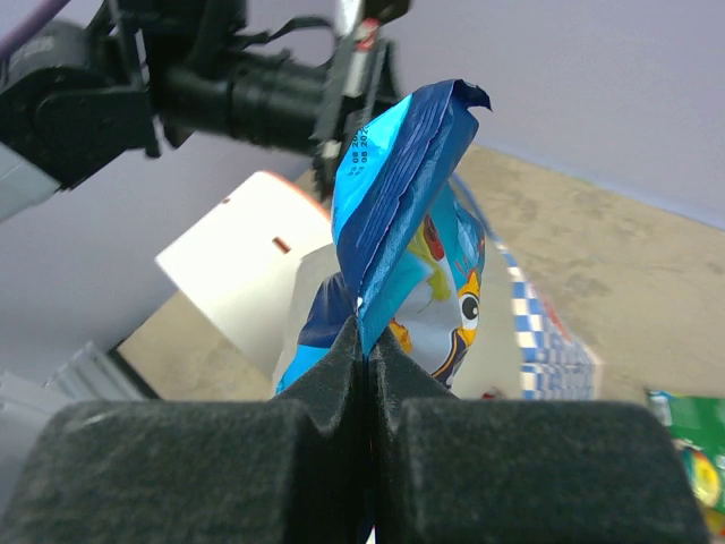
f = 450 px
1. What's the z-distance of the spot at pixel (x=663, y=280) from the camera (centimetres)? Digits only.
63.3
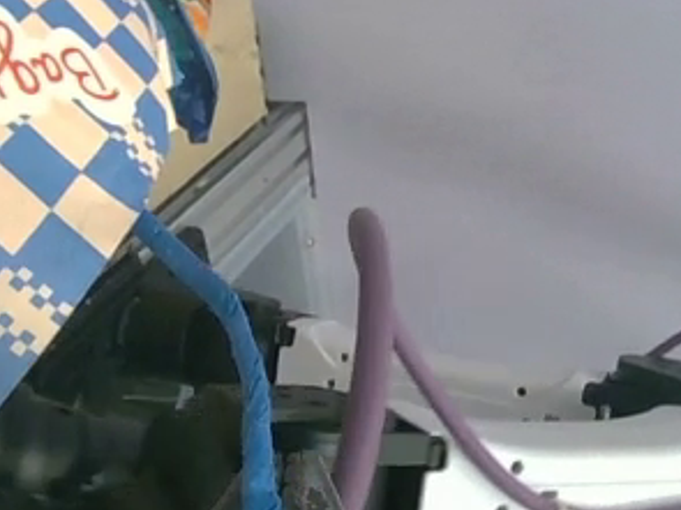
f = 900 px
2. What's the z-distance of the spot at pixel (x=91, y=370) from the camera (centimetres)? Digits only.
61.0
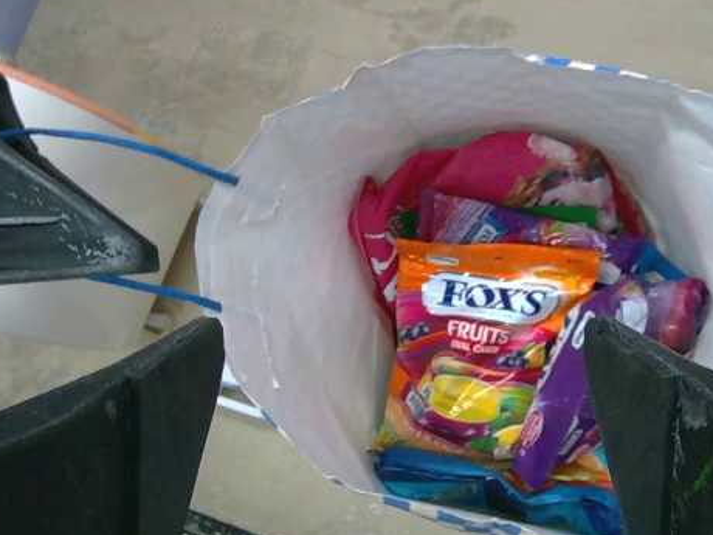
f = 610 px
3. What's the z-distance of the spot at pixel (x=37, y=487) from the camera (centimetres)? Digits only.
7.9
